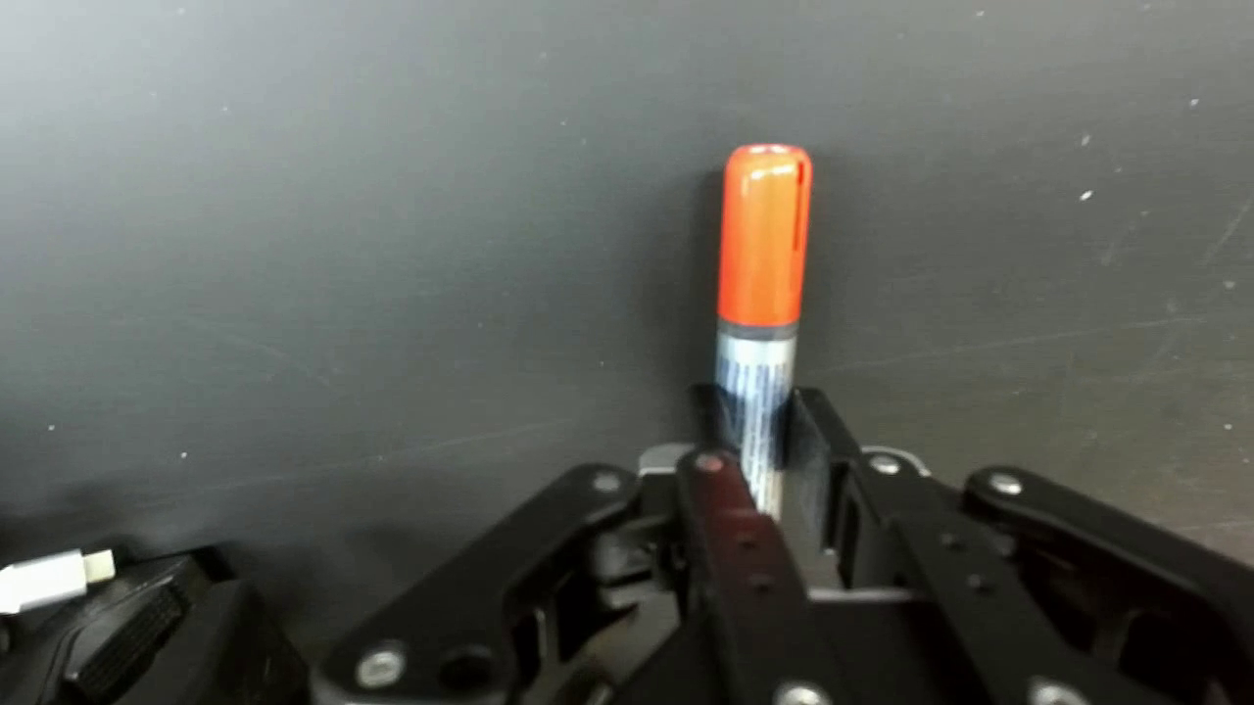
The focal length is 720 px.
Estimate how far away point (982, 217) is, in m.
0.174
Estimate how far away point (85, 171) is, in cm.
16.4
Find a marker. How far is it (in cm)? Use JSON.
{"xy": [768, 167], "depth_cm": 14.8}
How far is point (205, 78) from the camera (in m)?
0.157
